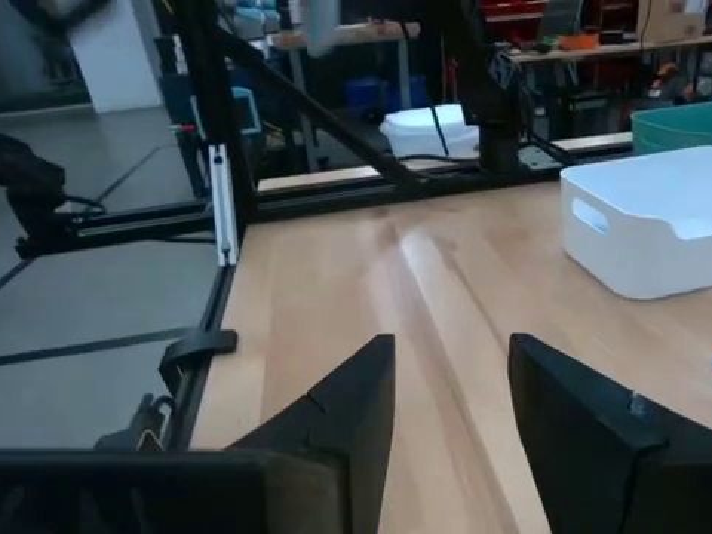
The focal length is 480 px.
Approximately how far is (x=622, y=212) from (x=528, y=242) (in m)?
0.14

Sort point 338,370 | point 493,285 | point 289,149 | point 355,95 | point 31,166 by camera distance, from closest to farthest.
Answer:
point 338,370 < point 493,285 < point 31,166 < point 289,149 < point 355,95

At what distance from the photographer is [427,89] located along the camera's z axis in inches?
127.10

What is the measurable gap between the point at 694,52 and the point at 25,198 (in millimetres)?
3465

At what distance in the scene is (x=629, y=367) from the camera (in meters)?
0.32

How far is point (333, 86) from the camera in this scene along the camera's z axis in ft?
11.63

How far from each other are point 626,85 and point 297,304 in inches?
129.93

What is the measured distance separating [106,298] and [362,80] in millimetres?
2308

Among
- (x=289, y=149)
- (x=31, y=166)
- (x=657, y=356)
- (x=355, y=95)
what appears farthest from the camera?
(x=355, y=95)

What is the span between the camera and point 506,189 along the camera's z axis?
646mm

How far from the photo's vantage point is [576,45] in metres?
2.80

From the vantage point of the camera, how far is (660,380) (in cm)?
30.6

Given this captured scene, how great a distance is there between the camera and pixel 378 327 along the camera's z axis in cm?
40.7

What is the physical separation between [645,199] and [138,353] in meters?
1.84

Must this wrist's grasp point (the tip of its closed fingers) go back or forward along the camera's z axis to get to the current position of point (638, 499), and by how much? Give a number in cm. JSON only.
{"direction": "back", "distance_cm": 5.4}

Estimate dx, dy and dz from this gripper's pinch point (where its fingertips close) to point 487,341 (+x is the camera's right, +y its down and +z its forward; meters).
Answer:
(0.082, 0.040, 0.261)

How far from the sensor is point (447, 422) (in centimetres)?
30.5

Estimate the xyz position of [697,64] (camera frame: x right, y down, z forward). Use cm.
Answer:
(209.3, -124.5, 270.6)

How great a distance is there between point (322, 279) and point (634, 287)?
0.29 m

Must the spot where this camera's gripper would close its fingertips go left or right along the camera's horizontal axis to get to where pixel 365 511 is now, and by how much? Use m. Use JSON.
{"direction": "left", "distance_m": 0.020}

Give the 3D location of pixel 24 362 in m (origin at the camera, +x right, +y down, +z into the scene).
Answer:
(-1.254, 0.365, 1.941)

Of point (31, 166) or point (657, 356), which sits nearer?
point (657, 356)

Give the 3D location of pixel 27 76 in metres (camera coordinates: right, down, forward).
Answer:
(-3.177, -1.854, 4.961)

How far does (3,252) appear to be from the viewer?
2.99 meters

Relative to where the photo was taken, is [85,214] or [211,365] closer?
[211,365]

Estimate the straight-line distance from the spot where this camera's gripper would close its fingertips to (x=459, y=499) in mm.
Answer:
187

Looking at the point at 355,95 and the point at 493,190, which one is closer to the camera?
the point at 493,190
